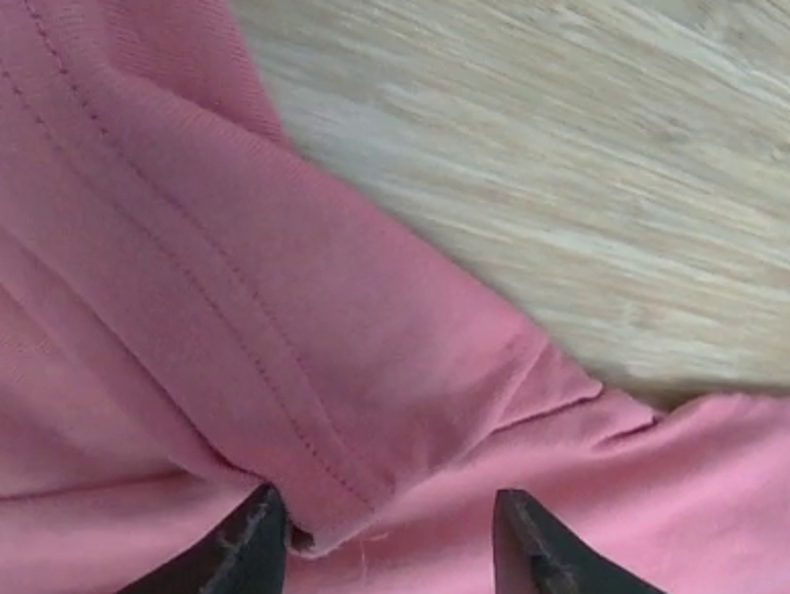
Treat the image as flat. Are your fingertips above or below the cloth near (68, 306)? In the image, the fingertips are below the cloth near (68, 306).
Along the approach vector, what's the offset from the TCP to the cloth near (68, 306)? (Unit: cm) Looks like 1.2 cm.
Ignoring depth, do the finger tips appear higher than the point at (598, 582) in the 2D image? Yes.
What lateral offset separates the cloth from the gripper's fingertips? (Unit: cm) For the cloth: 5.1 cm to the left.
